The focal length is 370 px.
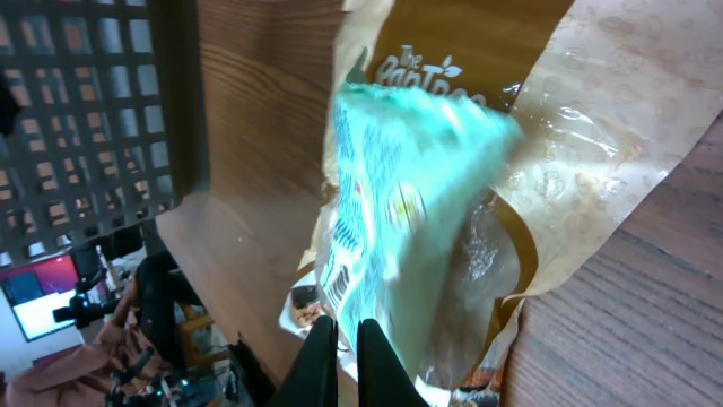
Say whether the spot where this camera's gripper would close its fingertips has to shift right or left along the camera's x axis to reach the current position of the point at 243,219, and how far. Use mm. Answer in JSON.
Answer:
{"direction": "left", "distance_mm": 119}

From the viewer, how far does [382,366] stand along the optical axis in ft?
0.221

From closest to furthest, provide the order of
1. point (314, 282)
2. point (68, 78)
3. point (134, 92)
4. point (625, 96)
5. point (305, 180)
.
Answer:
point (625, 96) < point (314, 282) < point (305, 180) < point (68, 78) < point (134, 92)

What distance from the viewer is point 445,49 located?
5.01 inches

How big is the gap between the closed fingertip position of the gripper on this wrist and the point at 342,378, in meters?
0.231

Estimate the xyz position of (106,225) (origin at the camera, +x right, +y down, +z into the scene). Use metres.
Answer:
(-0.247, 0.024, 0.357)

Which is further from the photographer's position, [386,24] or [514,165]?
[386,24]

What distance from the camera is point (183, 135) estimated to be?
1.250ft

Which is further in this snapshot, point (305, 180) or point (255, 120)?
point (255, 120)

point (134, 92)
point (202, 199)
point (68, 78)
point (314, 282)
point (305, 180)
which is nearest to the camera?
point (314, 282)

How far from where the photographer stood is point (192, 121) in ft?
1.269

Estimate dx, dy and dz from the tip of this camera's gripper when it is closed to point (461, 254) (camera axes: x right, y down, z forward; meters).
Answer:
(0.036, -0.017, 0.031)

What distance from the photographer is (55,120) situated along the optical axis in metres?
0.294

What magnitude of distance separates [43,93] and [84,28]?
0.059 meters

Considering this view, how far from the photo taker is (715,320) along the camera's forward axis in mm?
109

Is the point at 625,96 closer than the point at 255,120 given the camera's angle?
Yes

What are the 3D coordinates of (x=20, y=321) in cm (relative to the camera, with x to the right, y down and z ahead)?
(-228.4, 81.4, 245.9)

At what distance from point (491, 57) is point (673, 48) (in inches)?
1.77

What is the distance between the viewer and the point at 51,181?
1.007 ft

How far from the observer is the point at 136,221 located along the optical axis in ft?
1.248

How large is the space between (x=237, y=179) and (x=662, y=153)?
1.103 feet

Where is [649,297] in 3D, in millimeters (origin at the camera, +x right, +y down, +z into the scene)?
(96, 32, 120)

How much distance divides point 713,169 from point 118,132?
1.301ft

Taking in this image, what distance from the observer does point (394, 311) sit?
12.4cm

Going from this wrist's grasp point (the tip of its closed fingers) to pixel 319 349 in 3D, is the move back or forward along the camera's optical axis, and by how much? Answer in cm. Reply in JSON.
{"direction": "back", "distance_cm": 2.1}

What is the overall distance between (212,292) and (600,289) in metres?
0.521

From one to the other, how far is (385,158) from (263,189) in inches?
8.72
